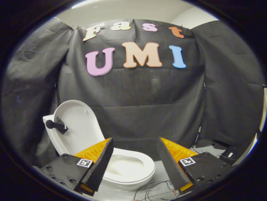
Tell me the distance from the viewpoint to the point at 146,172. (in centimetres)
around 27.1 centimetres
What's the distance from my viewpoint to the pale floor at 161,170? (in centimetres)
around 52.9 centimetres
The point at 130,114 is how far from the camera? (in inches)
around 30.2 inches
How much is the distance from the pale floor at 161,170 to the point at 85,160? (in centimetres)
around 81.7 centimetres
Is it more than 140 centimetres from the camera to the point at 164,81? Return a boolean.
false
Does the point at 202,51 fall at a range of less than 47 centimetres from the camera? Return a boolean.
false
